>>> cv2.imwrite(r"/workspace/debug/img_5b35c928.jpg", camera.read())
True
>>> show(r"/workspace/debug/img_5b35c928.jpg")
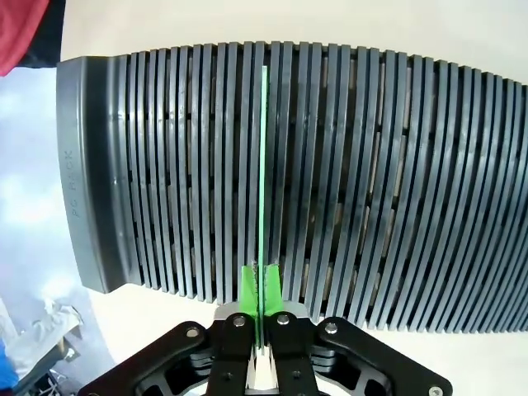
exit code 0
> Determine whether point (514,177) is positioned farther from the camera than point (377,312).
No.
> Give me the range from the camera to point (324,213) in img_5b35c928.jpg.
Point (324,213) in img_5b35c928.jpg sits about 17.1 centimeters away.
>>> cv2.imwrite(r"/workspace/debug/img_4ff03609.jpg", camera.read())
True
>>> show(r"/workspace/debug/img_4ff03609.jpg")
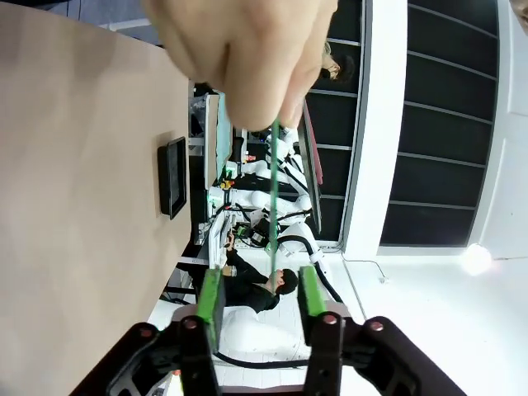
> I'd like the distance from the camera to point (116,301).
About 46.6 centimeters from the camera.
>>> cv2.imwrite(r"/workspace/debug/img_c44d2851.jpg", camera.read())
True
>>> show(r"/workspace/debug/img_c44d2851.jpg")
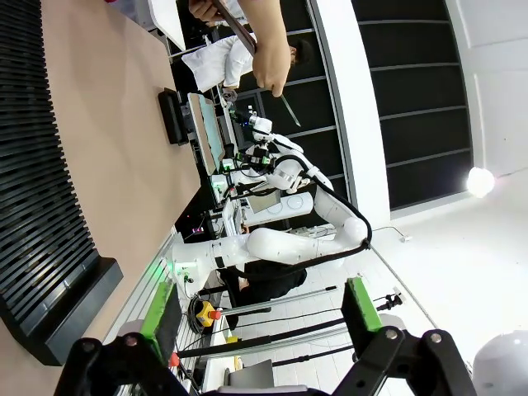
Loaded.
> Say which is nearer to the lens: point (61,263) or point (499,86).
Should be point (61,263).
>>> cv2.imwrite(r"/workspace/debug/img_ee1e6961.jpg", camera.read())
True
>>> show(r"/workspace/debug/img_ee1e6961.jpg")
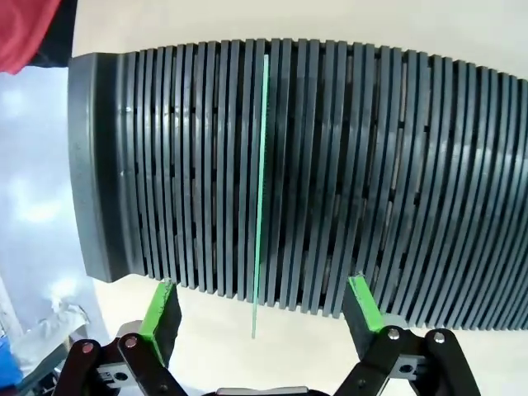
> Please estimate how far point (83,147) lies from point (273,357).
Looks like 23.0 centimeters.
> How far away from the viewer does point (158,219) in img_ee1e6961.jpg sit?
Around 20.8 centimeters.
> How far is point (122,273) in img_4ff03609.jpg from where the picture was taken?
Estimated at 49.1 centimeters.
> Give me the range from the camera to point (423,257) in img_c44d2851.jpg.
408.9 centimeters, roughly.
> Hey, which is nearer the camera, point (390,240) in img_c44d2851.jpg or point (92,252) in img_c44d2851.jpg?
The nearer one is point (92,252) in img_c44d2851.jpg.
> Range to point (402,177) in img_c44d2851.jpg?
526.5 centimeters.
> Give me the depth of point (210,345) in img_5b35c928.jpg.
Its depth is about 9.7 centimeters.
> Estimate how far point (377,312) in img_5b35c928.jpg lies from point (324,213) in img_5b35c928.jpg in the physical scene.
I'd say 8.1 centimeters.
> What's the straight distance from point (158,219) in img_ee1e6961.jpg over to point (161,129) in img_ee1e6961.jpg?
It comes to 6.5 centimeters.
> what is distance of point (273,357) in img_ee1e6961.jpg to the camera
Maybe 24.1 centimeters.
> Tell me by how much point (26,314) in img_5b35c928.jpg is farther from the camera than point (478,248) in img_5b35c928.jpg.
Depth difference is 169.9 centimeters.
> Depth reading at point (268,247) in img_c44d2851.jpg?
The camera is 100.2 centimeters from point (268,247) in img_c44d2851.jpg.
